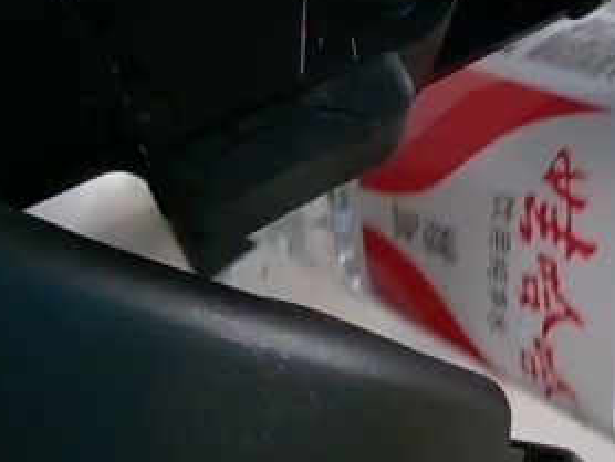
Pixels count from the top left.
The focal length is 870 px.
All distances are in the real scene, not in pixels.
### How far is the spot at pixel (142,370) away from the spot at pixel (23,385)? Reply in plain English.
Approximately 0.8 cm.

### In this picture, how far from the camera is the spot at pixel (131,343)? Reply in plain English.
The camera is 6.3 cm from the spot at pixel (131,343).

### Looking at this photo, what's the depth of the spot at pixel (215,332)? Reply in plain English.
The camera is 6.7 cm from the spot at pixel (215,332).

